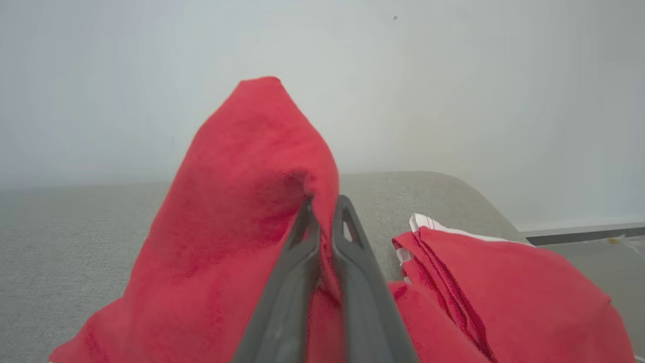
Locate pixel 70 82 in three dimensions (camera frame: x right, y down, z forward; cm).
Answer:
(-40.9, -16.1, 49.1)

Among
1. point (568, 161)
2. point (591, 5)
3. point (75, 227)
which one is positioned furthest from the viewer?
point (568, 161)

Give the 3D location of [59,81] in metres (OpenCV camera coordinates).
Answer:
(-0.427, -0.162, 0.489)

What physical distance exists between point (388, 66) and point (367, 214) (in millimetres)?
296

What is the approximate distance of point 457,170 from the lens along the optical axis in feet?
2.02

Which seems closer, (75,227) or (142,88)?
(75,227)

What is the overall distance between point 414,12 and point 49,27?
560 mm

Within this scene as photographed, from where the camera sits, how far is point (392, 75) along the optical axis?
515 mm

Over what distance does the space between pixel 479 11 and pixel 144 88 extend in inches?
22.17

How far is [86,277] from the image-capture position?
0.828 feet

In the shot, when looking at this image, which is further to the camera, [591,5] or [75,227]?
[591,5]

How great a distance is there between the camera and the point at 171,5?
1.482ft

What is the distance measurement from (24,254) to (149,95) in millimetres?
317

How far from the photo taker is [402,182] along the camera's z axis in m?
0.42

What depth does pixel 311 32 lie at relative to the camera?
47.9 cm

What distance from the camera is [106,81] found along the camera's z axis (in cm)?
49.5

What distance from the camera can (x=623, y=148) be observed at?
1.992ft

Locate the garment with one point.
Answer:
(241, 199)
